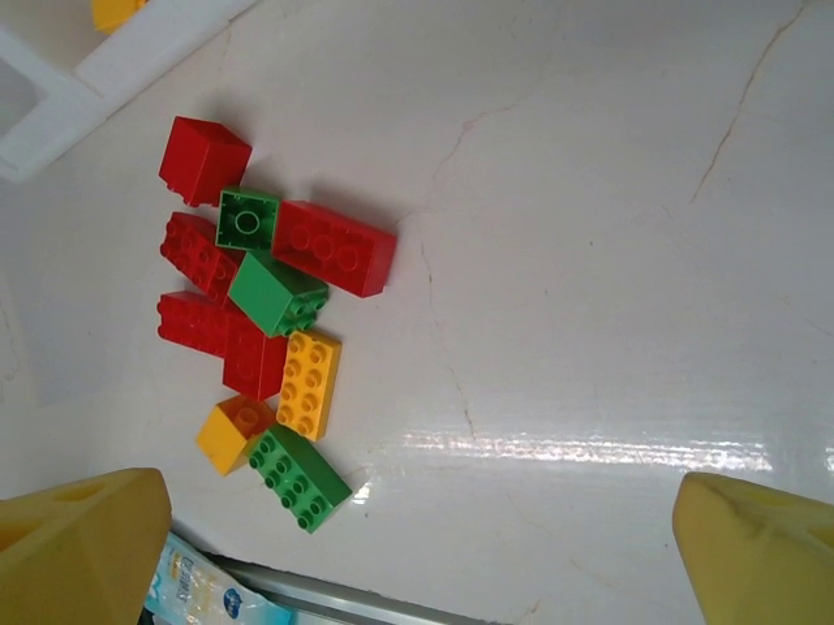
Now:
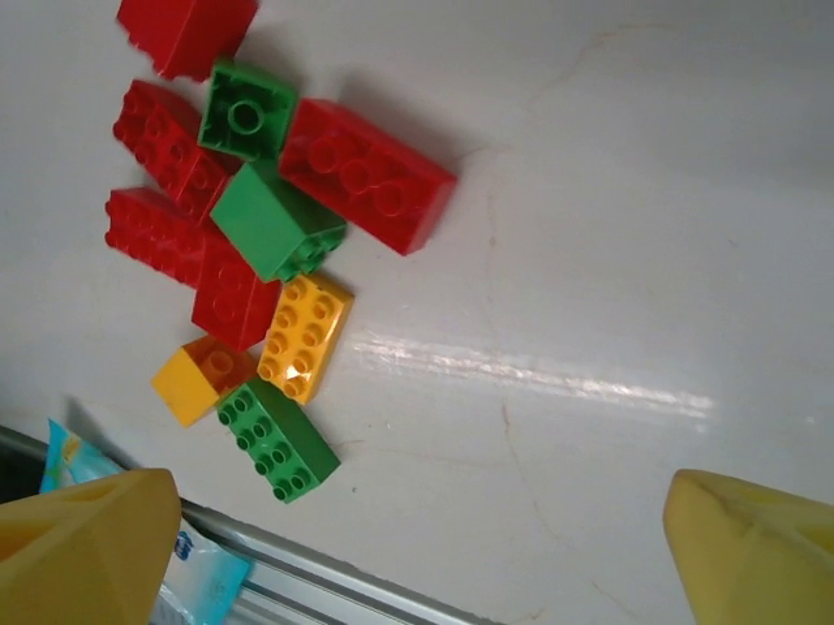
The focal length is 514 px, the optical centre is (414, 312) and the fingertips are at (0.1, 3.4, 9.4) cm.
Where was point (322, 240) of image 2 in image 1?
[309, 300]
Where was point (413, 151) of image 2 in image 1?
[363, 224]
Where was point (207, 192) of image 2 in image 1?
[226, 281]
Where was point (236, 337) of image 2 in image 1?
[256, 390]
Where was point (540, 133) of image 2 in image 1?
[445, 193]
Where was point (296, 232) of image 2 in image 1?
[286, 294]
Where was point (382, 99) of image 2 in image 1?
[338, 193]
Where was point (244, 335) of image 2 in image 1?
[261, 387]
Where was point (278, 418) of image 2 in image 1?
[295, 455]
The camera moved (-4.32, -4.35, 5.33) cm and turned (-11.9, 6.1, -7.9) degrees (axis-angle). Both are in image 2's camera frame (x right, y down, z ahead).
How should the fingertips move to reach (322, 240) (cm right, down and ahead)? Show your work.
Match in image 1: (309, 300)
Lens distortion: small
Without the rotation = (309, 300) rotated by (11.9, -6.1, 7.9) degrees = (257, 170)
Parallax in y = 170 − 240 = -70 px
Pixels from centre = 170 − 312 = -142 px
Depth = (focal length × move down − pixels from centre × move ahead) / parallax = (514 × (-4.35) − (-142) × 5.33) / (-70) = (-2235.9 − (-756.86)) / (-70) = -1479.04 / (-70) = 21.1 cm
Right of the camera = (x − centre x) × depth / focal length = (322 − 414) × 21.1 / 514 = -3.8 cm
Down from the camera = (y − centre y) × depth / focal length = (240 − 312) × 21.1 / 514 = -3.0 cm
Offset = (right, down, depth) − fingertips = (-3.8, -3.0, 21.1) − (0.1, 3.4, 9.4) = (-3.9, -6.4, 11.7) cm
Would the fingertips close on that exact spot? no
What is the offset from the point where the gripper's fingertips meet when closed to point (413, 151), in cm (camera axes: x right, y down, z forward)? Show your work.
Match in image 1: (363, 224)
Lens distortion: small
Without the rotation = (363, 224) rotated by (11.9, -6.1, 7.9) degrees = (323, 95)
Parallax in x = 323 − 413 = -90 px
Pixels from centre = 323 − 414 = -91 px
Depth = (focal length × move right − pixels from centre × move ahead) / parallax = (514 × (-4.32) − (-91) × 5.33) / (-90) = (-2220.48 − (-485.03)) / (-90) = -1735.45 / (-90) = 19.3 cm
Right of the camera = (x − centre x) × depth / focal length = (413 − 414) × 19.3 / 514 = 0.0 cm
Down from the camera = (y − centre y) × depth / focal length = (151 − 312) × 19.3 / 514 = -6.0 cm
Offset = (right, down, depth) − fingertips = (0.0, -6.0, 19.3) − (0.1, 3.4, 9.4) = (-0.1, -9.4, 9.9) cm
Would the fingertips close on that exact spot? no
